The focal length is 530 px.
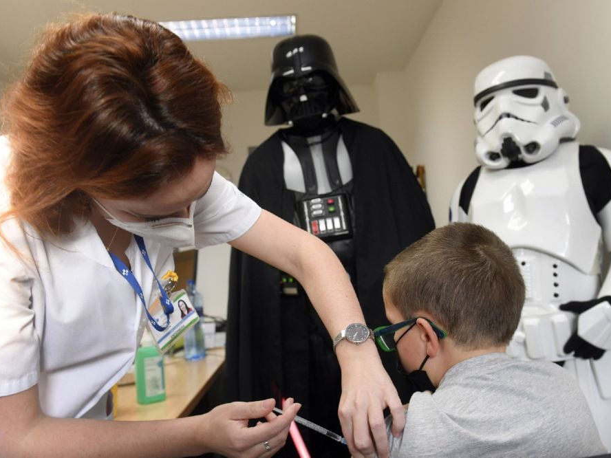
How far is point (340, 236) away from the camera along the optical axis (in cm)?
205

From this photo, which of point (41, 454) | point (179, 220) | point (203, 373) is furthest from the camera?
point (203, 373)

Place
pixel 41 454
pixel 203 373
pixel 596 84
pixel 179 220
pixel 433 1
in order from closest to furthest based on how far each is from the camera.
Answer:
pixel 41 454
pixel 179 220
pixel 596 84
pixel 203 373
pixel 433 1

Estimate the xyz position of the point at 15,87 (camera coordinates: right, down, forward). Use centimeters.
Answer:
(-41, -20, 77)

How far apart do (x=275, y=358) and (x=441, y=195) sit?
8.09ft

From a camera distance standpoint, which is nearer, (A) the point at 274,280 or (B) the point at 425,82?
(A) the point at 274,280

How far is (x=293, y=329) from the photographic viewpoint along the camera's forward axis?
6.68 ft

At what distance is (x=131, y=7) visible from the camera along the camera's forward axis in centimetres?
367

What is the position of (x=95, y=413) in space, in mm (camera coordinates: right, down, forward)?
(-415, 365, 1064)

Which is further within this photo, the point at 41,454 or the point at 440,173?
the point at 440,173

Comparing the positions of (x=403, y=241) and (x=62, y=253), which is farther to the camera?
(x=403, y=241)

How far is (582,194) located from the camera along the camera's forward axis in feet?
5.15

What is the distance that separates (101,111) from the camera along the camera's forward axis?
0.67 metres

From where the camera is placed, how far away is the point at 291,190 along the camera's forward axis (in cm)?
210

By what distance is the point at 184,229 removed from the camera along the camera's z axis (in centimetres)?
93

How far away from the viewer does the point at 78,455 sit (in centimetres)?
80

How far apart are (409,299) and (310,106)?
120 cm

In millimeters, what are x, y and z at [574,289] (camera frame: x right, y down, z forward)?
(808, 181, 1565)

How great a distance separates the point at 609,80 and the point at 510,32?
965 mm

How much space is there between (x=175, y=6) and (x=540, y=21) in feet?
7.77

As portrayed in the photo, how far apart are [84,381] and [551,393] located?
0.81 metres

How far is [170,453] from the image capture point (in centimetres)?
89

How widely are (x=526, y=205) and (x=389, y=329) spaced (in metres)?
0.81
